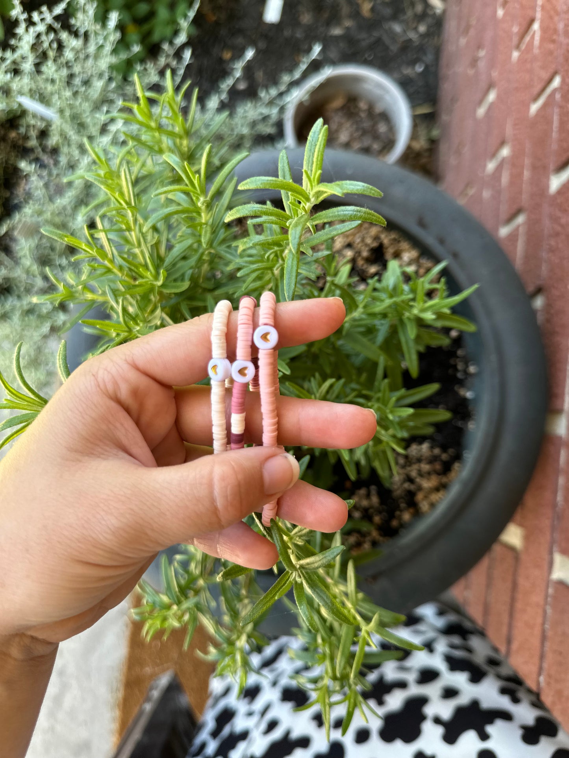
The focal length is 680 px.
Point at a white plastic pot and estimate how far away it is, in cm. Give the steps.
Location: (356, 88)
Edge pixels: (295, 95), (410, 107)
Size in the image = sqrt((410 - 295)^2 + (107 - 95)^2) = 116 px
True size ≈ 13.2 cm
Distance = focal length * true size / size in the image = 680 * 13.2 / 116 = 77.4 cm
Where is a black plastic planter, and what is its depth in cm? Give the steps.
Location: (495, 380)
Edge pixels: (423, 179), (479, 558)
Size in the image = sqrt((479 - 423)^2 + (558 - 179)^2) = 383 px
True size ≈ 28.7 cm
Distance = focal length * true size / size in the image = 680 * 28.7 / 383 = 51.0 cm
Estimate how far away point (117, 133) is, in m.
0.724
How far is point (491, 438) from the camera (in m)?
0.508
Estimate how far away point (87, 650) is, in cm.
85.7
